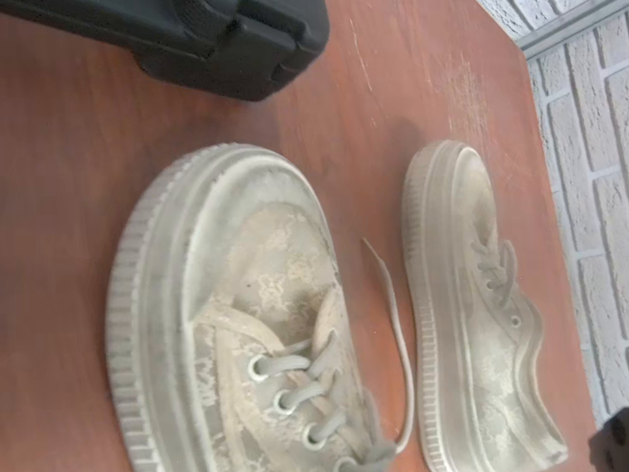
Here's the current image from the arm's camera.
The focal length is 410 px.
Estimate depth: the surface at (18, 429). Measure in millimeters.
Around 143 mm

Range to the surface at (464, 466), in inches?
Around 10.1 in

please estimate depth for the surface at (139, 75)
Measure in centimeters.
Around 20.5 cm

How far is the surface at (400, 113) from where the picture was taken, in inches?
Around 14.2 in

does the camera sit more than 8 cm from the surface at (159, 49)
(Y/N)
Y

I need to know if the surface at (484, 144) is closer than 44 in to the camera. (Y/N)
Y

